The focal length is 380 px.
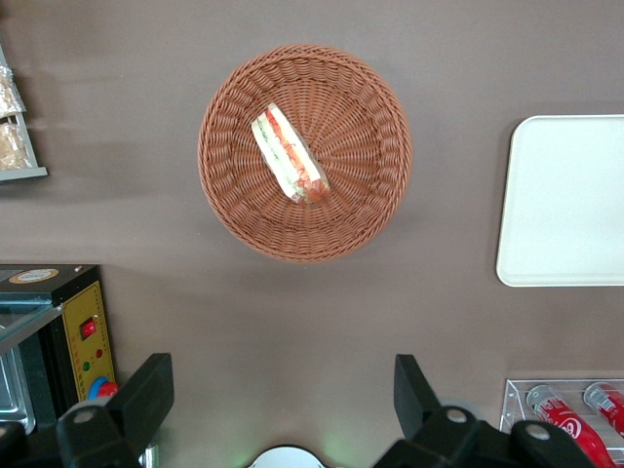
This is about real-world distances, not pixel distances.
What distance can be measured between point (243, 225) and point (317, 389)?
0.332m

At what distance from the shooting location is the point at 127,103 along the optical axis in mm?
552

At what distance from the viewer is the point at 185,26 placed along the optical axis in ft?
1.720

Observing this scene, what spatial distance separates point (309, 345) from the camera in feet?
2.142

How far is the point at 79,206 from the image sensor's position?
0.594 meters

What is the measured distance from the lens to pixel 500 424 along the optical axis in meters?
0.688

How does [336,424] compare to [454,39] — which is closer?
[454,39]

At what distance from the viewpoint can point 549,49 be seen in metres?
0.524

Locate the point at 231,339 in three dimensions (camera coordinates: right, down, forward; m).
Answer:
(-0.144, 0.174, 0.652)

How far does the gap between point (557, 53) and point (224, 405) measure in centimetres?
77.3

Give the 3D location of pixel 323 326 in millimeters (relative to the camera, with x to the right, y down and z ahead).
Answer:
(14, 148, 643)

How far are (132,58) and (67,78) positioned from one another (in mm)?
101

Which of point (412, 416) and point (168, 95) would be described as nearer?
point (412, 416)

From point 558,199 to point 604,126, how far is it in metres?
0.118

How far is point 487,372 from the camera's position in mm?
662

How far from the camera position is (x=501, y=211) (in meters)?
0.585

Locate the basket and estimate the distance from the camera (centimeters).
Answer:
(370,210), 55.5 centimeters

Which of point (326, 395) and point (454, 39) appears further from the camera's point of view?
point (326, 395)
